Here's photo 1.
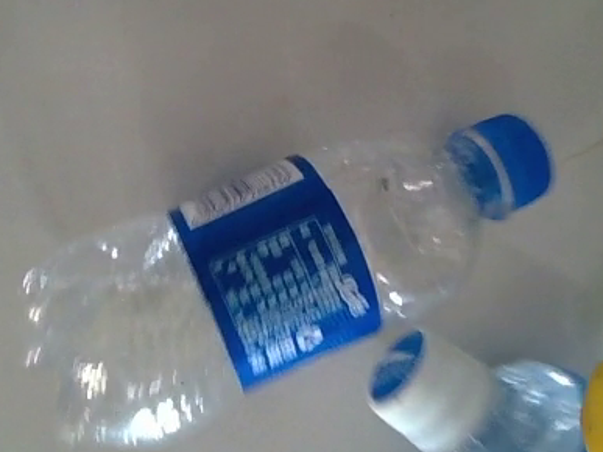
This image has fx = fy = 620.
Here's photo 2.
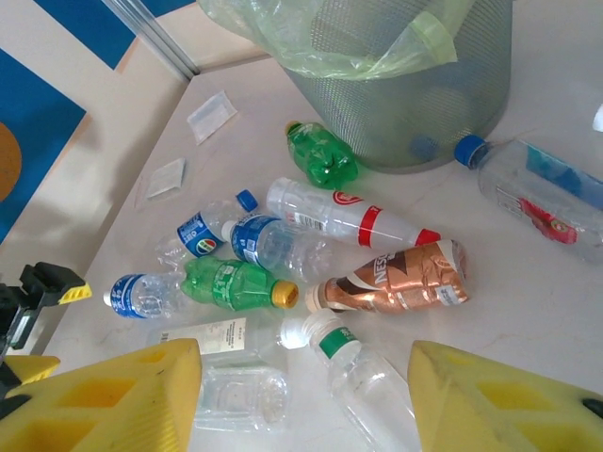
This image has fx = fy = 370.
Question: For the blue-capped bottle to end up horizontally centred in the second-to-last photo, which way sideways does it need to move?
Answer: right

